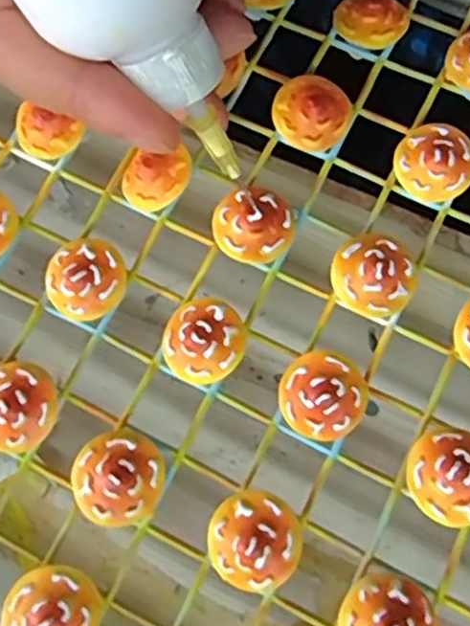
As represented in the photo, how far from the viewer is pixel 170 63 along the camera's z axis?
0.420ft

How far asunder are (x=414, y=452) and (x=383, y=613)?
33 mm

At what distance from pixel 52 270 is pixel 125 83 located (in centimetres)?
5.8

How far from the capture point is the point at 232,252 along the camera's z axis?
0.168 m

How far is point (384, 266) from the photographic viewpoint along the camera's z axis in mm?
160

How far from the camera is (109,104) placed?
13.2 cm

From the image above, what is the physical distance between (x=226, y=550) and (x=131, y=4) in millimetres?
112

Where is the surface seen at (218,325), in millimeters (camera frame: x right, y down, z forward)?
(-3, 2, 164)

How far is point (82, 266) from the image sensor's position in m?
0.170

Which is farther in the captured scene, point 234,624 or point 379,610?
point 234,624

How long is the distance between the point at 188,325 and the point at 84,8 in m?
0.075

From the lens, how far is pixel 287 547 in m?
0.155

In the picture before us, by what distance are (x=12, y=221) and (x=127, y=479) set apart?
0.069 metres

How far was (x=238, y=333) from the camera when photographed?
0.539ft

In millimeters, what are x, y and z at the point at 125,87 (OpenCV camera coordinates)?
(-21, -44, 132)

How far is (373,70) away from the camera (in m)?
0.179

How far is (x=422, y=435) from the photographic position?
0.159 m

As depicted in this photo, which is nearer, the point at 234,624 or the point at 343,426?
the point at 343,426

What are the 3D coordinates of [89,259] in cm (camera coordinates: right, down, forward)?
(-3.5, -1.3, 17.1)

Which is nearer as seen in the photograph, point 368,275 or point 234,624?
point 368,275

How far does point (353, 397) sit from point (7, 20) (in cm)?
10.6
